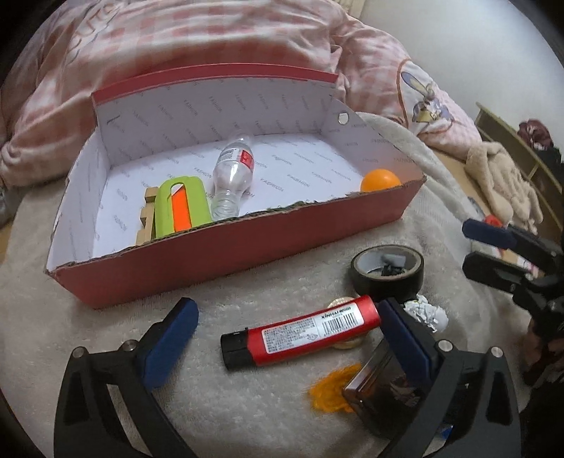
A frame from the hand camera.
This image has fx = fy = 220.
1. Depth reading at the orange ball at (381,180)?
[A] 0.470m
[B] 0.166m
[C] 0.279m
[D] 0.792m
[B]
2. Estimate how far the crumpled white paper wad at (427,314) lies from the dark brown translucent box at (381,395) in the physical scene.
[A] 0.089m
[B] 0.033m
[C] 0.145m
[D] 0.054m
[D]
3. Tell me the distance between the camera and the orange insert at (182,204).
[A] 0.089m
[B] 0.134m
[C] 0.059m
[B]
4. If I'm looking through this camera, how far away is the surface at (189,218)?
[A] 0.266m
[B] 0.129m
[B]
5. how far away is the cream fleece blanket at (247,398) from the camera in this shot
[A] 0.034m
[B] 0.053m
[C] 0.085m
[C]
